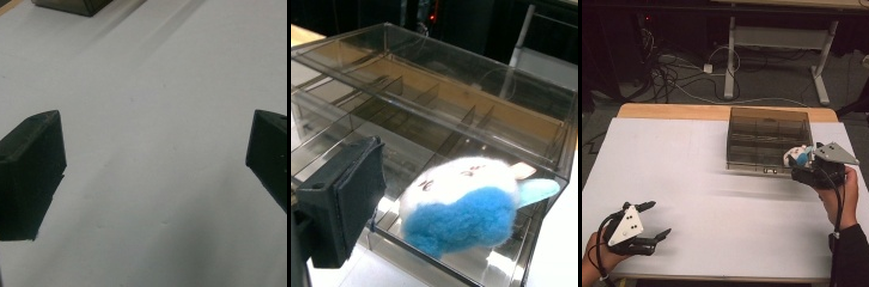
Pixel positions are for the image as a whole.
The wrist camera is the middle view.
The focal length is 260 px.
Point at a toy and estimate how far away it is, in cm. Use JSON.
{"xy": [466, 207], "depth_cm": 11.6}
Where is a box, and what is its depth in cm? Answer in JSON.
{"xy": [418, 108], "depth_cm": 17.6}
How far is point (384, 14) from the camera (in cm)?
143.5
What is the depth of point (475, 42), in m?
1.59
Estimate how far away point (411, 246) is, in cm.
11.0
